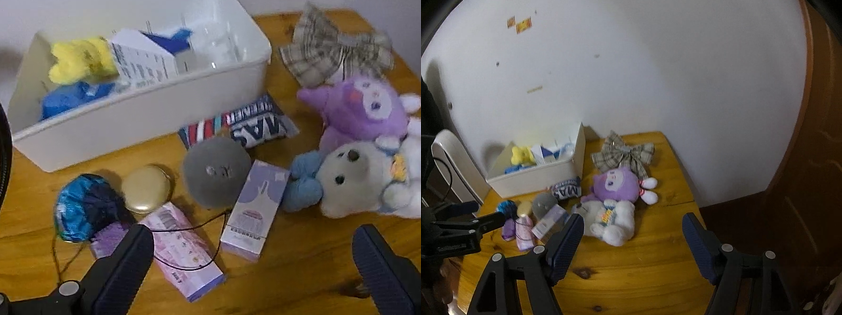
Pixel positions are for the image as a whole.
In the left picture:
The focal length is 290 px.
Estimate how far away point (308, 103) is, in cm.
32.7
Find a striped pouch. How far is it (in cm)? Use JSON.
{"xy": [244, 126], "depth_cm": 29.0}
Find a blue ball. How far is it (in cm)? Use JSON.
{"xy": [84, 207], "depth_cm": 24.0}
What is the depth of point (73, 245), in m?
0.246
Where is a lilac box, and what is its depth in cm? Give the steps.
Position in the image: (257, 212)
Opposite edges: (236, 203), (275, 218)
Apparent span = sqrt((275 - 236)^2 + (218 - 203)^2) = 42 px
Physical span ≈ 3.5 cm
Distance = focal length * physical span / apparent span = 290 * 3.5 / 42 = 24.2 cm
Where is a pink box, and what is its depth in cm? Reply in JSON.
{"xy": [182, 252], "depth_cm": 23.0}
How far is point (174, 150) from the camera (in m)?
0.314
